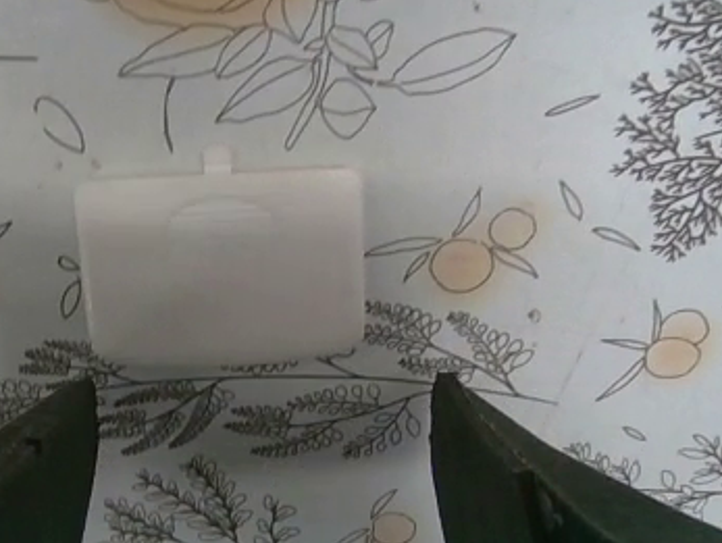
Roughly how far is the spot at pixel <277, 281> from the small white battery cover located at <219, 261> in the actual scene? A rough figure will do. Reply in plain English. That's roughly 1 cm.
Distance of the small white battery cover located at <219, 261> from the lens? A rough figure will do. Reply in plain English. 14 cm from the camera.
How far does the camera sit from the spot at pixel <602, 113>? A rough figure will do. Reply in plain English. Looks like 14 cm.
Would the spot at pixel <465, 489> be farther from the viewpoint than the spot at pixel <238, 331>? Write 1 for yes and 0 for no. 0
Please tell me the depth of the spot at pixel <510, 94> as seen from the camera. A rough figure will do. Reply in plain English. Close to 14 cm.
